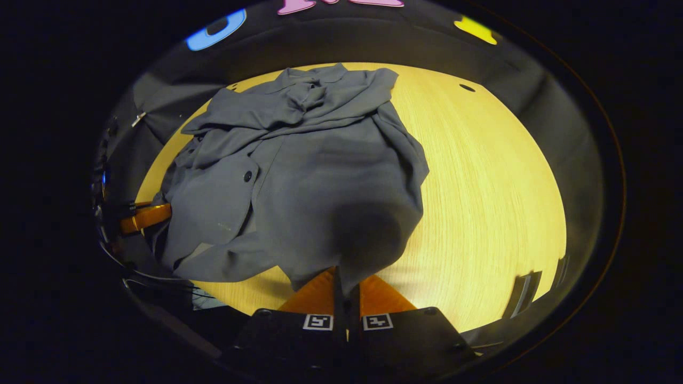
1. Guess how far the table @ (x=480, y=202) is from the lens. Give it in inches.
6.1 in.
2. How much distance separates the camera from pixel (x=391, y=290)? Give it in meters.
I'd estimate 0.094 m.
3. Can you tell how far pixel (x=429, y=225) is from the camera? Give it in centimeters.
Estimated at 15.2 cm.
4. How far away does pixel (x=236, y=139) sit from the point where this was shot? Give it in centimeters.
21.1 cm from the camera.
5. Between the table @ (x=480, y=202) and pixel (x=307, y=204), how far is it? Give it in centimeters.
19.8 cm
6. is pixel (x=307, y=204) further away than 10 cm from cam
Yes
